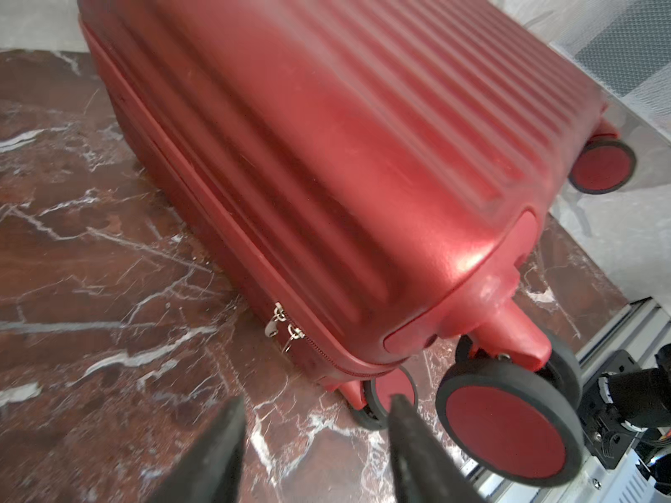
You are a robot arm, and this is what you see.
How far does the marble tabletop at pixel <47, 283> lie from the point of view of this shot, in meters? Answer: 0.258 meters
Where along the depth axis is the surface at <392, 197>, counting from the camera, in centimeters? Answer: 12.1 centimeters
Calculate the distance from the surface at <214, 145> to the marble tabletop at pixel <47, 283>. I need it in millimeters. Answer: 248 millimeters
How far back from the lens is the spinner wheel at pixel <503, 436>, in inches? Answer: 5.8 inches
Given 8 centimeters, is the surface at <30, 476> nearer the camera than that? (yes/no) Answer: no
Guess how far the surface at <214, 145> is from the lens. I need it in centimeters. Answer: 16.3 centimeters
